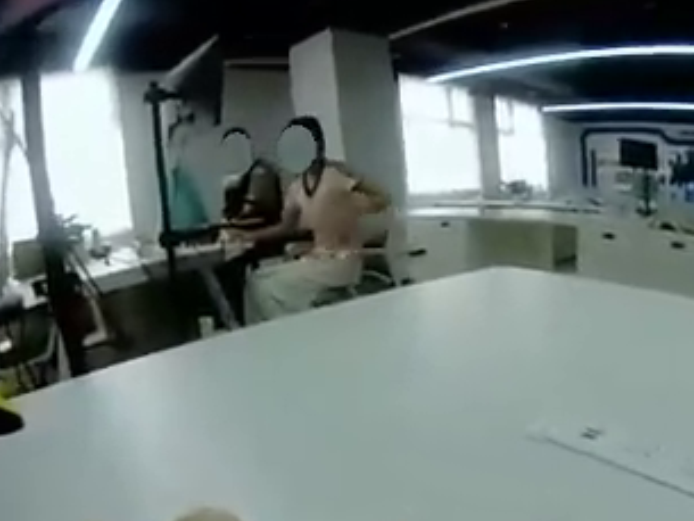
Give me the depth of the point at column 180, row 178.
roughly 1.70 m
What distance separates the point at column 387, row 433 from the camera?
roughly 0.33 m
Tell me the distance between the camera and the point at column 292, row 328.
roughly 0.63 m
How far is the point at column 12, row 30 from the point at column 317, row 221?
roughly 1.74 m
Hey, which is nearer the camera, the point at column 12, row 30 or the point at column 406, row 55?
the point at column 12, row 30
